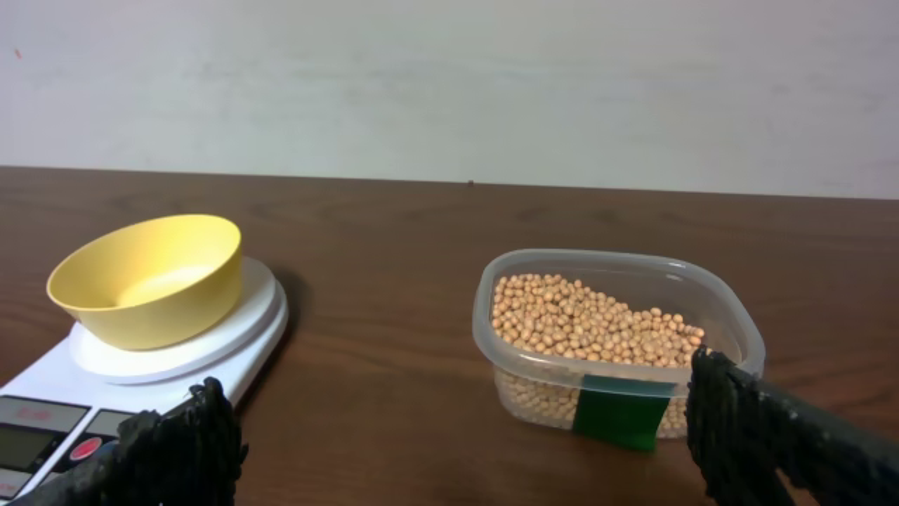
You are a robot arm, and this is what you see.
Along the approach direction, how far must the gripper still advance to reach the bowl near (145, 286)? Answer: 23.3cm along the approach axis.
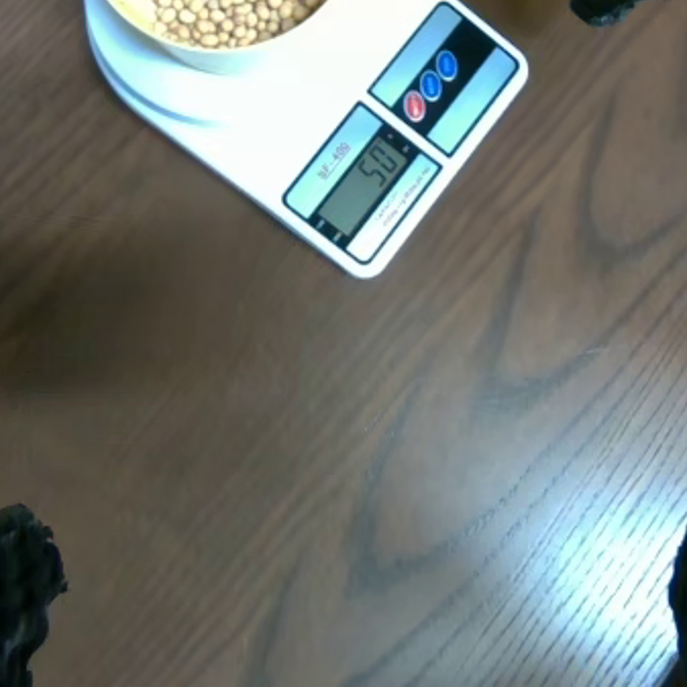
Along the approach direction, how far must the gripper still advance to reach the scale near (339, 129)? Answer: 28.0cm along the approach axis.
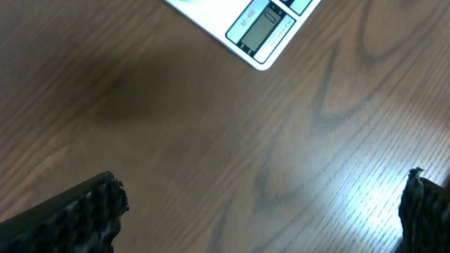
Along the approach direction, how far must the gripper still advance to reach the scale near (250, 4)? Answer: 27.7cm along the approach axis.
